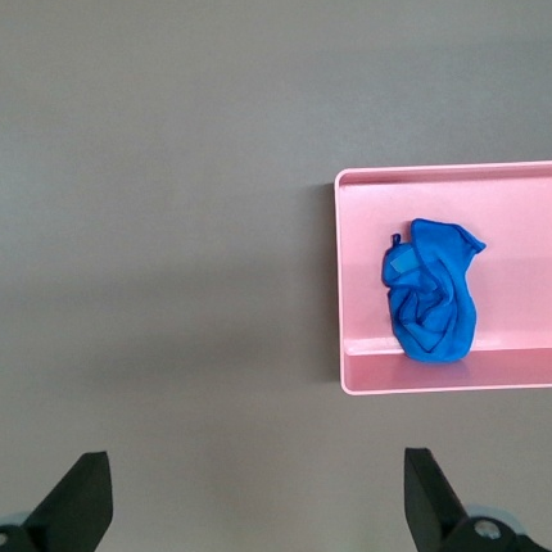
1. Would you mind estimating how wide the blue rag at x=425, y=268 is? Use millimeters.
97mm
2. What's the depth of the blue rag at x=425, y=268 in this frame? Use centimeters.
58.5cm
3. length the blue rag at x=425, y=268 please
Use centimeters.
16.7cm
